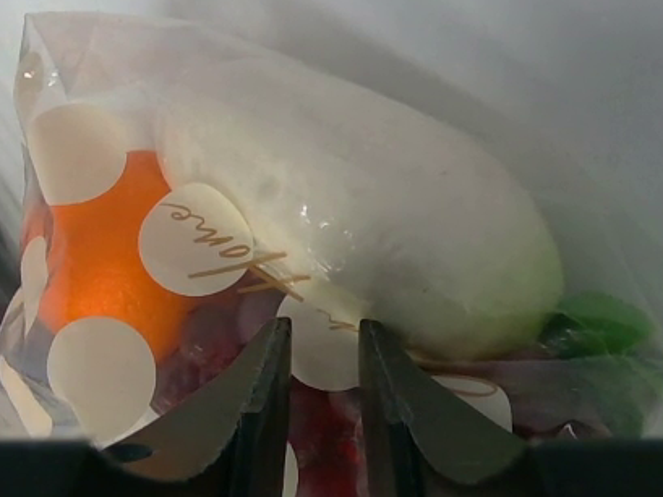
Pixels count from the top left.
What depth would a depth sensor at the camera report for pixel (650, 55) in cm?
approx. 14.3 centimetres

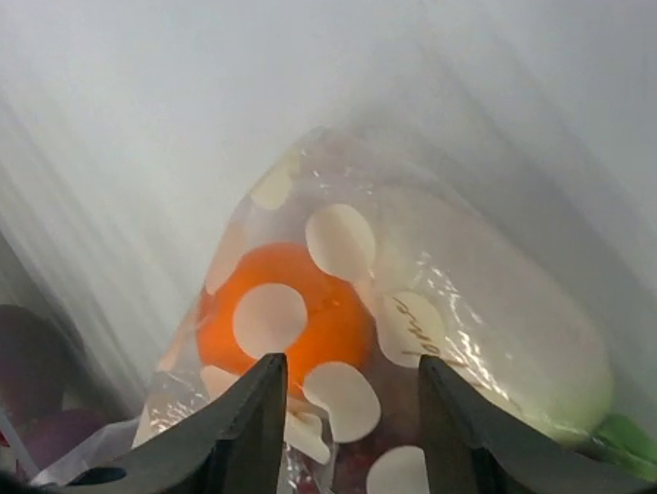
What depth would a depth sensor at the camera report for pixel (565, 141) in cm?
approx. 22.4 centimetres

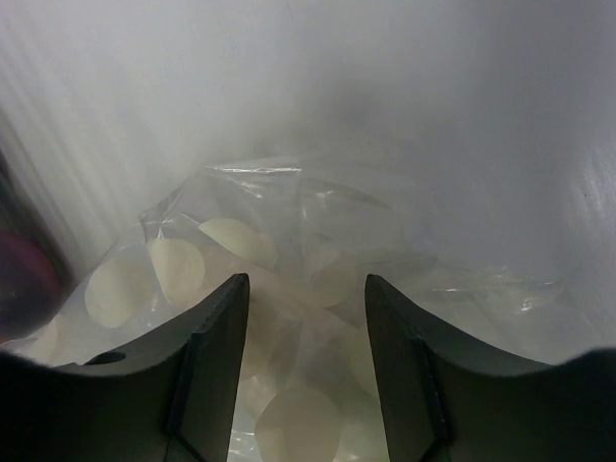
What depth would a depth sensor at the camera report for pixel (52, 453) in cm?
approx. 4.2 centimetres

